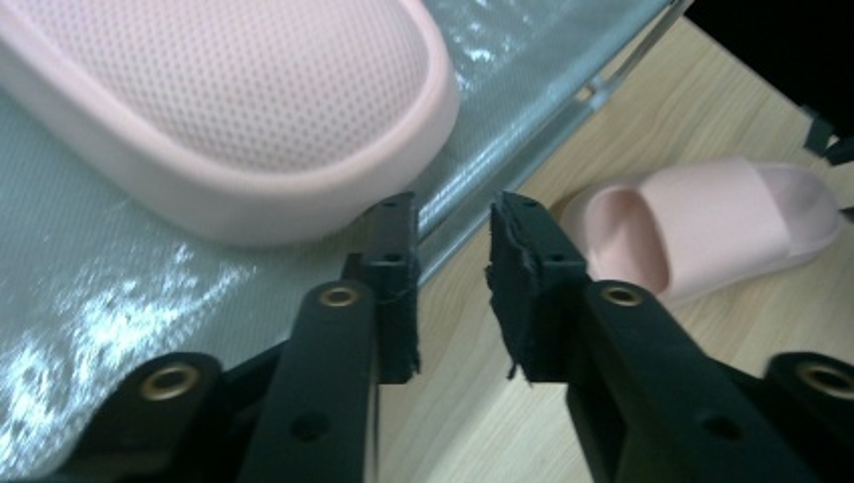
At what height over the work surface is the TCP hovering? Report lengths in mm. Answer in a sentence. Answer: To bring its tips level with the work surface, the hand must descend 195 mm.
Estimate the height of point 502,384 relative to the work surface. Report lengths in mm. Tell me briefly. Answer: Point 502,384 is 0 mm above the work surface.
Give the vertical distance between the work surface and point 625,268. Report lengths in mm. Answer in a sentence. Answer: Relative to the work surface, the height of point 625,268 is 19 mm.
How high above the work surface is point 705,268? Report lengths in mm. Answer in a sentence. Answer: Measured up from the work surface, point 705,268 is at 56 mm.
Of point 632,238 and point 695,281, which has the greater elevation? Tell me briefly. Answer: The one that's higher is point 695,281.
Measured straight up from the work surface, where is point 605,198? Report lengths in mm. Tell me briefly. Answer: Point 605,198 is 32 mm above the work surface.
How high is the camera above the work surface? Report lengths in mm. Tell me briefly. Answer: The lens's height over the work surface is 293 mm.
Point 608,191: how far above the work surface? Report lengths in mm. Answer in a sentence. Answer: Relative to the work surface, the height of point 608,191 is 34 mm.
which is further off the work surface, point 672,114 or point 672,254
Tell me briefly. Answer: The one that's higher is point 672,254.
